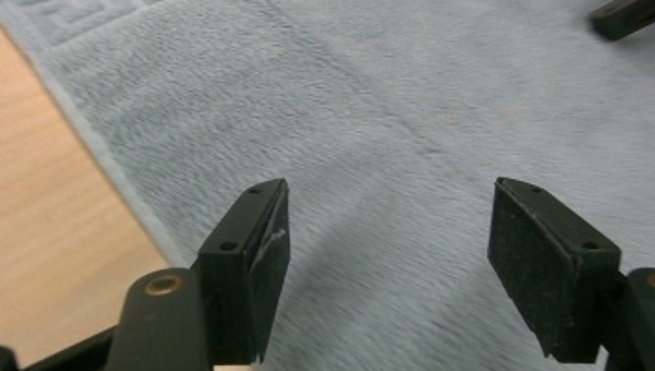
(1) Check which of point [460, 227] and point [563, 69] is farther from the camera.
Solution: point [563, 69]
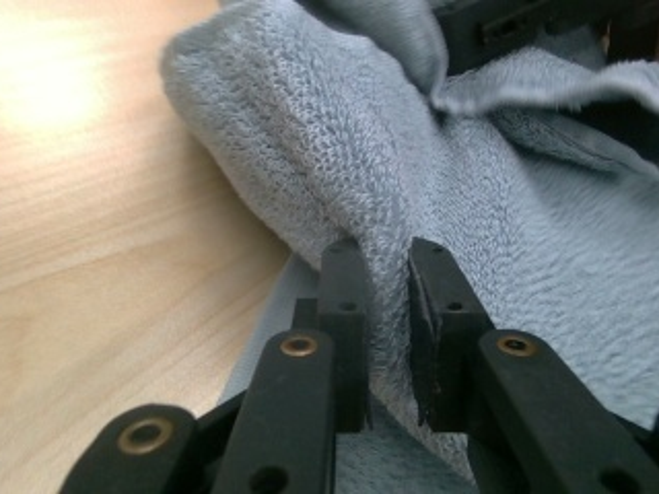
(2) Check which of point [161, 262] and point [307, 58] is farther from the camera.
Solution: point [161, 262]
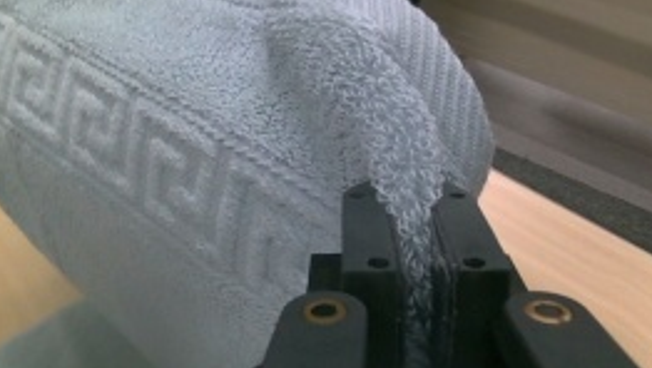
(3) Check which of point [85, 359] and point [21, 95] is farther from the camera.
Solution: point [85, 359]
